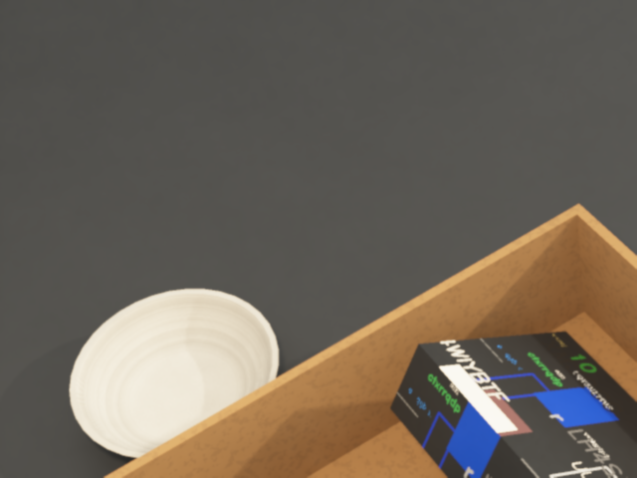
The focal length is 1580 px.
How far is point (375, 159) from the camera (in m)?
0.906
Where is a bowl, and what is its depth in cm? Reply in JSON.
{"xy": [169, 367], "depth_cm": 82.1}
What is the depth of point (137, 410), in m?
0.805
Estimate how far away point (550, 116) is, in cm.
90.6
